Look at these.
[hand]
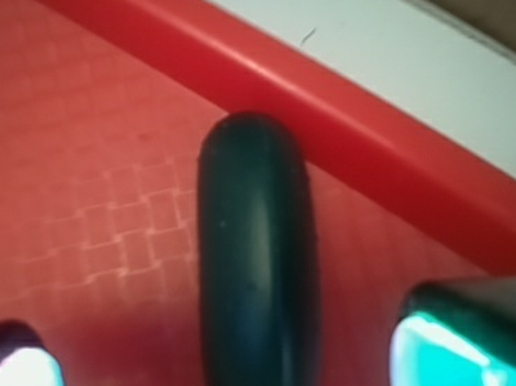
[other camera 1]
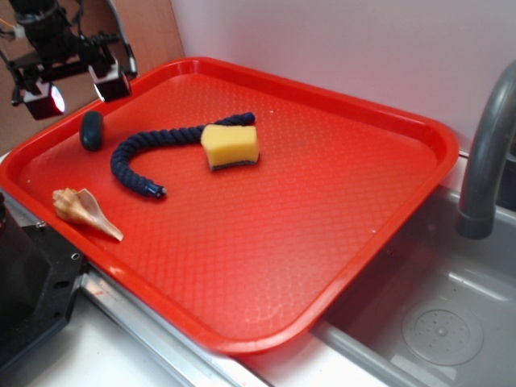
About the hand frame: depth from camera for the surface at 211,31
5in.
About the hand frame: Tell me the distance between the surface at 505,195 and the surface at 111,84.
5in.
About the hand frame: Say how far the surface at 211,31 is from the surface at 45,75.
2in.
